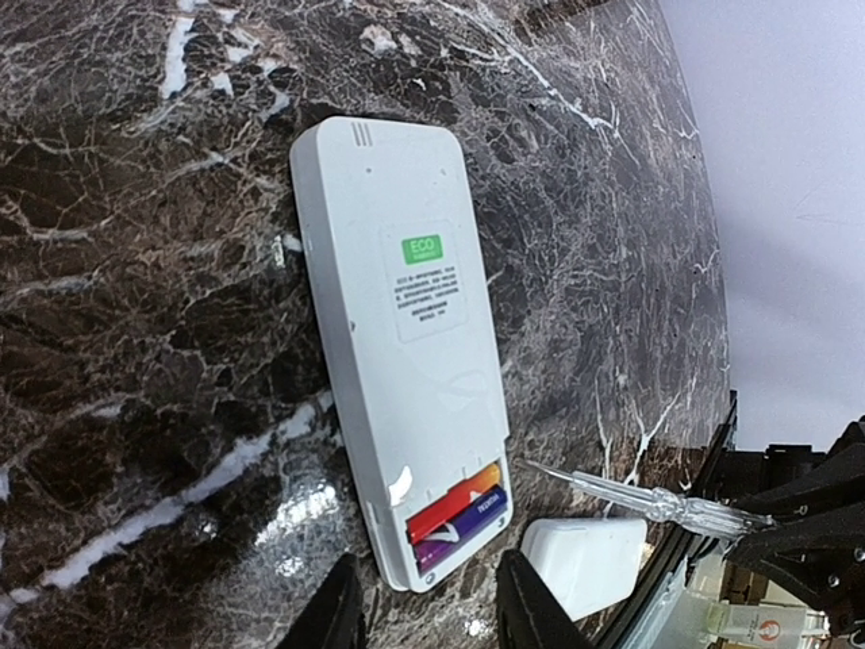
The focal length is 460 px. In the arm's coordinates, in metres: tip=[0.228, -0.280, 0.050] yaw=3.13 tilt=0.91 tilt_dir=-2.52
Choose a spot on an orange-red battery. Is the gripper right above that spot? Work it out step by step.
Orange-red battery: at (469, 490)
Going straight down, the gripper lands at: (332, 528)
Offset right in the picture ≈ 0.042 m
Offset up in the picture ≈ 0.006 m
Picture right, in the arm's axes = (cos(yaw), sin(yaw)) = (cos(3.13), sin(3.13)) = (-1.000, 0.012)
Picture up, in the arm's axes = (-sin(yaw), cos(yaw)) = (-0.012, -1.000)
Move = offset right · picture right + offset up · picture up = 0.042 · (-1.000, 0.012) + 0.006 · (-0.012, -1.000) = (-0.042, -0.005) m
New position = tip + move = (0.228, -0.280) + (-0.042, -0.005) = (0.186, -0.285) m
Distance to move = √((-0.042)² + (-0.005)²) = 0.042 m
Lined up (within 0.02 m)? 0.042 ≥ 0.02, so no
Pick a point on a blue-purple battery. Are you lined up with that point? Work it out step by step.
Blue-purple battery: at (466, 523)
Going straight down, the gripper lands at: (332, 528)
Offset right in the picture ≈ 0.041 m
Offset up in the picture ≈ -0.006 m
Picture right, in the arm's axes = (cos(yaw), sin(yaw)) = (cos(3.13), sin(3.13)) = (-1.000, 0.012)
Picture up, in the arm's axes = (-sin(yaw), cos(yaw)) = (-0.012, -1.000)
Move = offset right · picture right + offset up · picture up = 0.041 · (-1.000, 0.012) + (-0.006) · (-0.012, -1.000) = (-0.041, 0.006) m
New position = tip + move = (0.228, -0.280) + (-0.041, 0.006) = (0.187, -0.274) m
Distance to move = √((-0.041)² + 0.006²) = 0.041 m
Lined up (within 0.02 m)? 0.041 ≥ 0.02, so no
